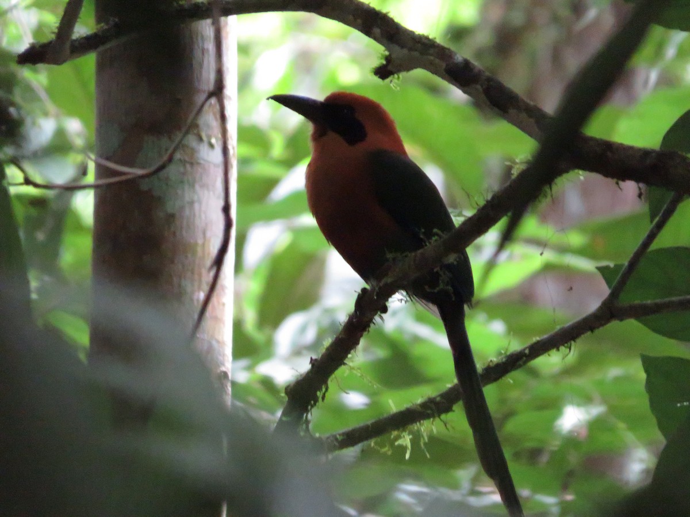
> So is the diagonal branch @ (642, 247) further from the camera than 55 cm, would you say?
Yes.
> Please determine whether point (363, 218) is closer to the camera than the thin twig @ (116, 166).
No.
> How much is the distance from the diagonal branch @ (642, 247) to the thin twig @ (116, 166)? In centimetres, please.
43.2 cm.
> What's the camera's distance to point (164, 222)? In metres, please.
0.986 m.
